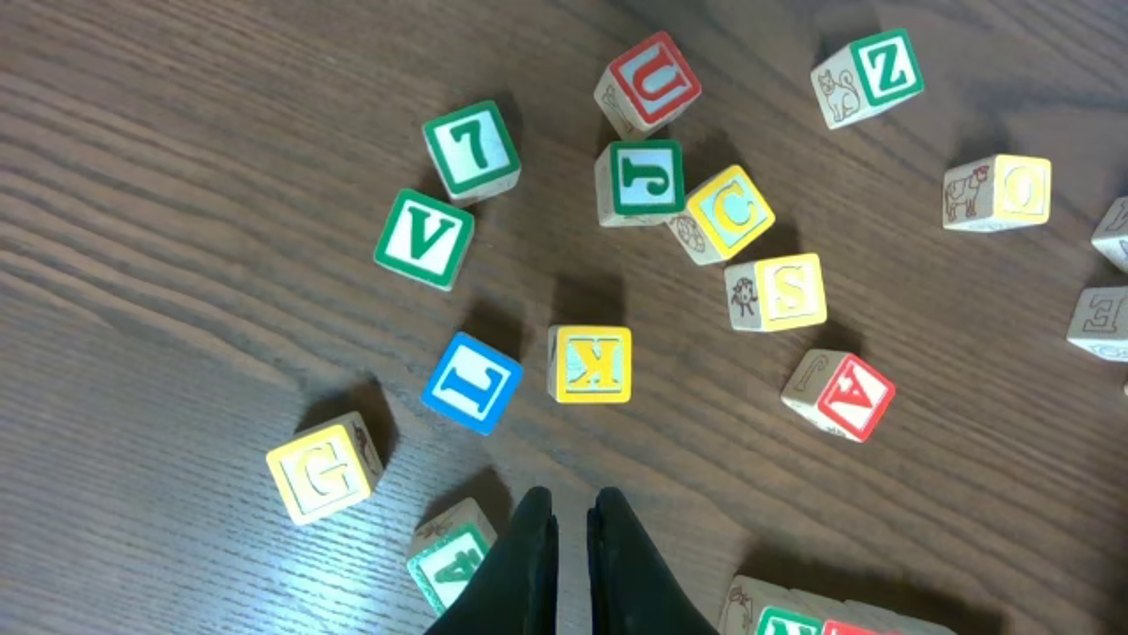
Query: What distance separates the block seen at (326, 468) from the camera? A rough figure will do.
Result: Its depth is about 0.21 metres.
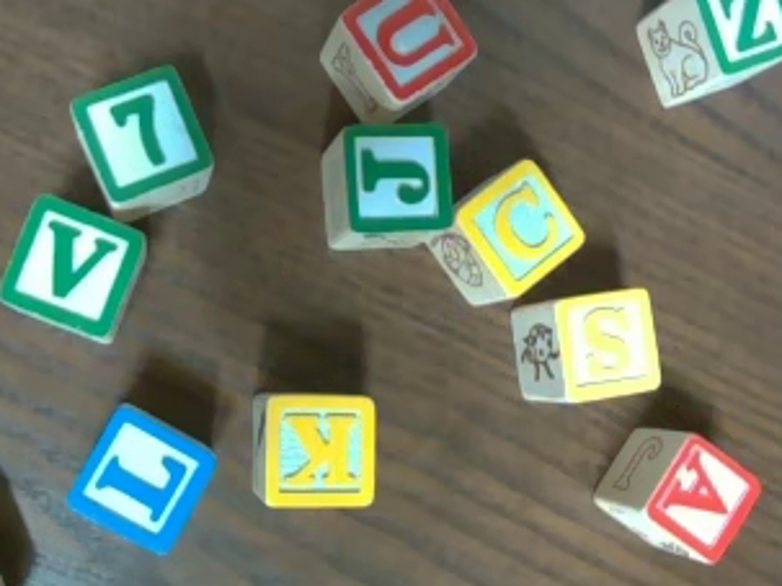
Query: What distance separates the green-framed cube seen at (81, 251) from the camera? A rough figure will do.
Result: Its depth is about 0.22 metres.
